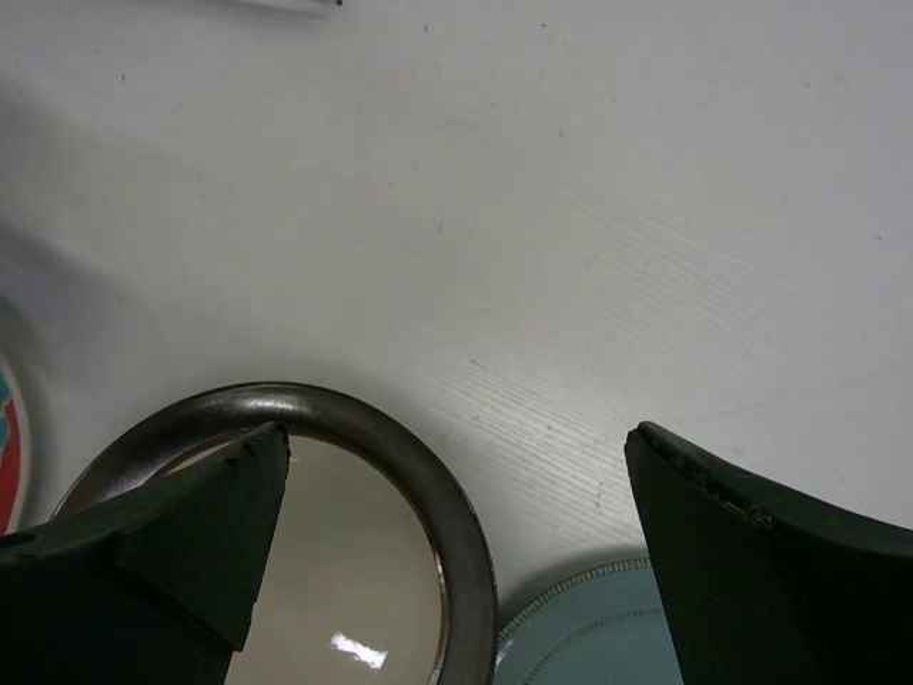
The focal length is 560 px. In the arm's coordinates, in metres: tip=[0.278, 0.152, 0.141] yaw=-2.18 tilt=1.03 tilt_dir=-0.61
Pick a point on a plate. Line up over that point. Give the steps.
Plate: pixel (597, 628)
Going straight down, the gripper lands at: (450, 444)
Offset right in the image ≈ 0.073 m
Offset up in the image ≈ -0.092 m
Image right, in the arm's axes = (cos(yaw), sin(yaw)) = (cos(-2.18), sin(-2.18)) = (-0.572, -0.820)
Image up, in the arm's axes = (-sin(yaw), cos(yaw)) = (0.820, -0.572)
Move = offset right × image right + offset up × image up = 0.073 × (-0.572, -0.820) + (-0.092) × (0.820, -0.572) = (-0.117, -0.007) m
Goal = tip + move = (0.278, 0.152) + (-0.117, -0.007) = (0.161, 0.145) m
Length of the move = √((-0.117)² + (-0.007)²) = 0.117 m
Lined up before the move (within 0.02 m)? 0.117 ≥ 0.02, so no
